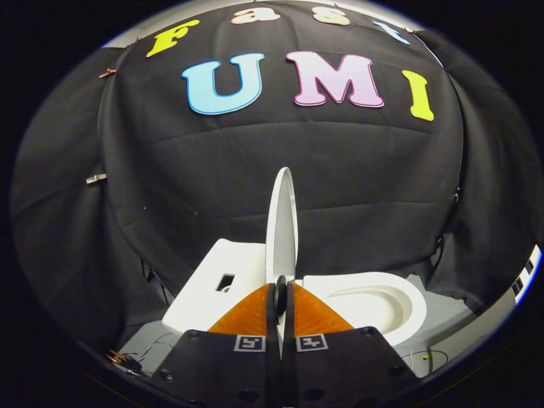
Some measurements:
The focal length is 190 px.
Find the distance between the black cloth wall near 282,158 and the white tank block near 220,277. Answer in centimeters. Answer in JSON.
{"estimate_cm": 49.9}

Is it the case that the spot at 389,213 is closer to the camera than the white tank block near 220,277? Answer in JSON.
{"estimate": false}

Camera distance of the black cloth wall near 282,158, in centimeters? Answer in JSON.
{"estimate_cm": 66.2}

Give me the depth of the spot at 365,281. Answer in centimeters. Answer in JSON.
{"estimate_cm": 51.4}

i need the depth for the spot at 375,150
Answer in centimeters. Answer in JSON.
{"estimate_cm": 63.0}

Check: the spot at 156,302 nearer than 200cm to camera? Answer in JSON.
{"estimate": true}

